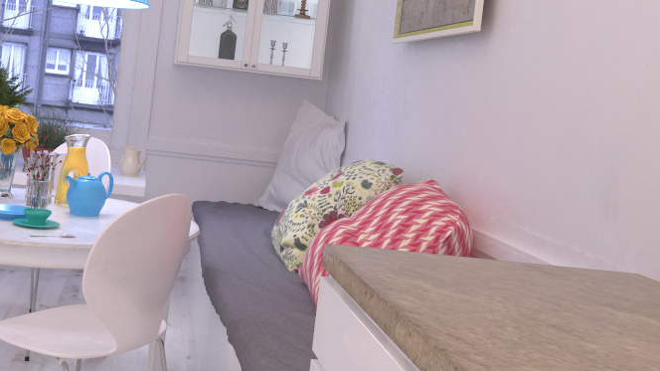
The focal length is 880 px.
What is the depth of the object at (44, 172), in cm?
307.8
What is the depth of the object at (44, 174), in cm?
329.5
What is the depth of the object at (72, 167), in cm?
327.9
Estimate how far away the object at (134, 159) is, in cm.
462.5
